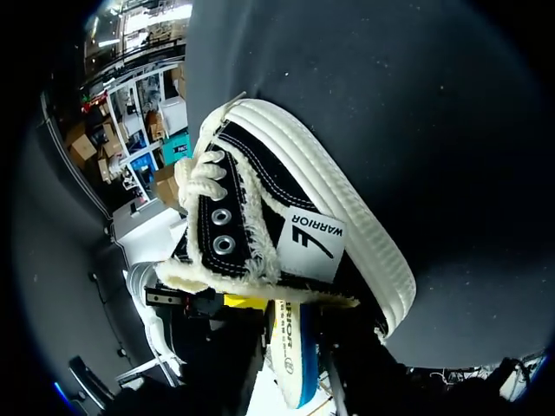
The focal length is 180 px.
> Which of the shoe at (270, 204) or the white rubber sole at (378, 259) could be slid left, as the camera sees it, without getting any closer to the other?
the shoe
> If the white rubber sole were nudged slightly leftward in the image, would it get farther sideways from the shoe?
no
